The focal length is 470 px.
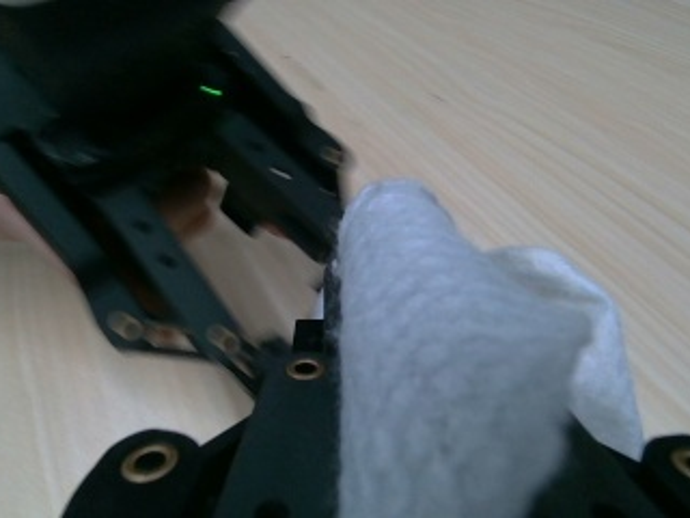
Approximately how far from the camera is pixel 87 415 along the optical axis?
0.175 meters

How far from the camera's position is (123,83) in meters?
0.110

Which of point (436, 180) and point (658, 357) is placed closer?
point (658, 357)

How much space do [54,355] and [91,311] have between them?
0.109 meters

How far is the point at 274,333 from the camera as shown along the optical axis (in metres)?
0.197

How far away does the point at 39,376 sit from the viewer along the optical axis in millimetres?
186

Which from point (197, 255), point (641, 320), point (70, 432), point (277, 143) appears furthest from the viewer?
point (197, 255)

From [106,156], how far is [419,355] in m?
0.091

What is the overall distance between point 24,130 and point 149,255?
0.135ft

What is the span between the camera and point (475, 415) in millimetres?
60

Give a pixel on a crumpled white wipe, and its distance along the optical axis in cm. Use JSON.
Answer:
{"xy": [453, 357], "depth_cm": 6.5}

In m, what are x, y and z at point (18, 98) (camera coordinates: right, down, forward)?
(-0.078, -0.038, 0.108)

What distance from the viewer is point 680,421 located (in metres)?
0.169

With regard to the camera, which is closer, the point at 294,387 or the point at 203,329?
the point at 294,387

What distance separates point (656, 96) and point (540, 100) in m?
0.070

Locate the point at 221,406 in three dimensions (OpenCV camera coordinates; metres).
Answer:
(-0.047, 0.056, 0.177)

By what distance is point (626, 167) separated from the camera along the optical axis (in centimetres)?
25.5

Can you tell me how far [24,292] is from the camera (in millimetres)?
214
